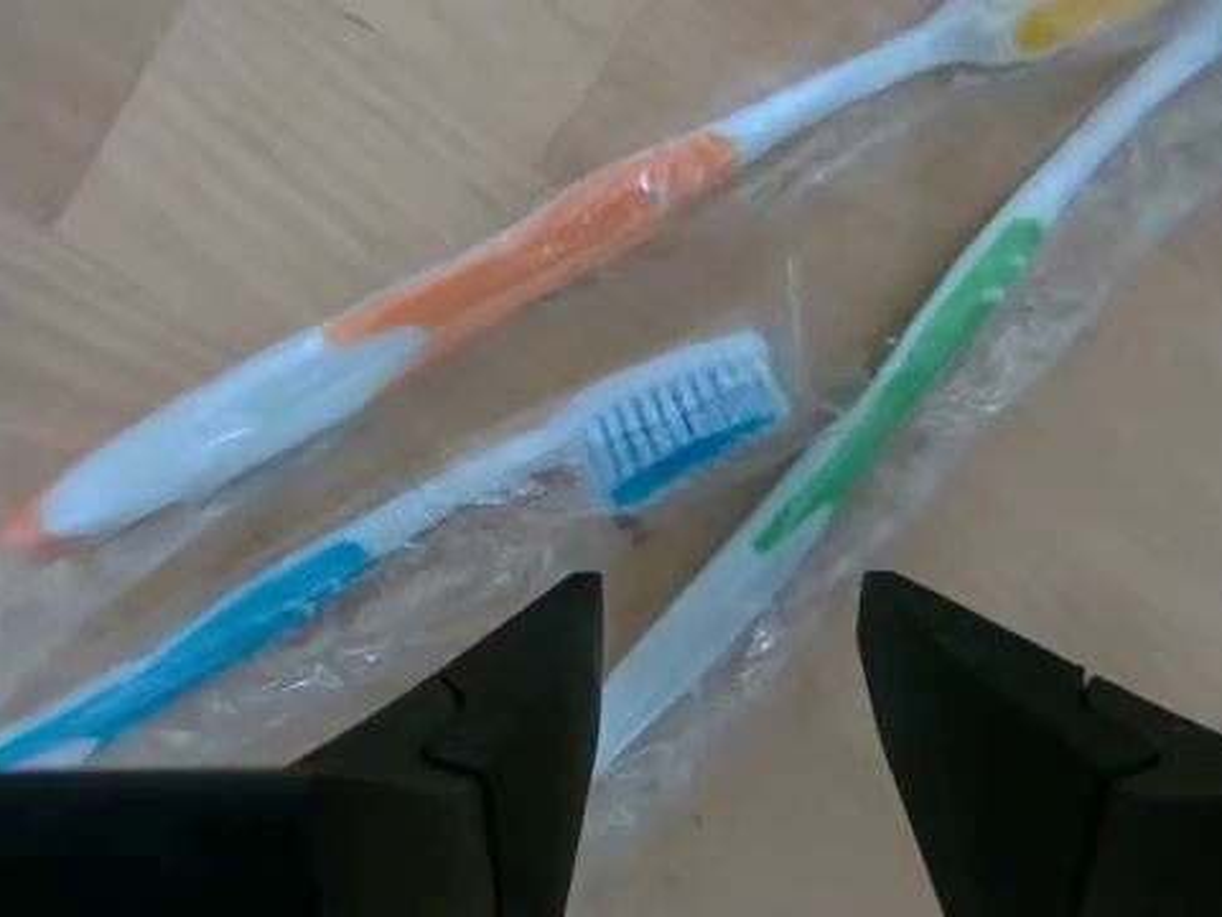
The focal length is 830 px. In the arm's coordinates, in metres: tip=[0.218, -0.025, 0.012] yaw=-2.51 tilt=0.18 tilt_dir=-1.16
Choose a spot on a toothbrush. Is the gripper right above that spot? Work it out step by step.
Toothbrush: pixel (828, 472)
Spot straight below the gripper: (712, 551)
Offset right in the picture ≈ 0.018 m
Offset up in the picture ≈ 0.013 m
Picture right, in the arm's axes = (cos(yaw), sin(yaw)) = (cos(-2.51), sin(-2.51)) = (-0.807, -0.590)
Picture up, in the arm's axes = (-sin(yaw), cos(yaw)) = (0.590, -0.807)
Move = offset right × picture right + offset up × picture up = 0.018 × (-0.807, -0.590) + 0.013 × (0.590, -0.807) = (-0.007, -0.021) m
New position = tip + move = (0.218, -0.025) + (-0.007, -0.021) = (0.211, -0.046) m
Distance to move = √((-0.007)² + (-0.021)²) = 0.022 m
Lined up (within 0.02 m)? 0.022 ≥ 0.02, so no
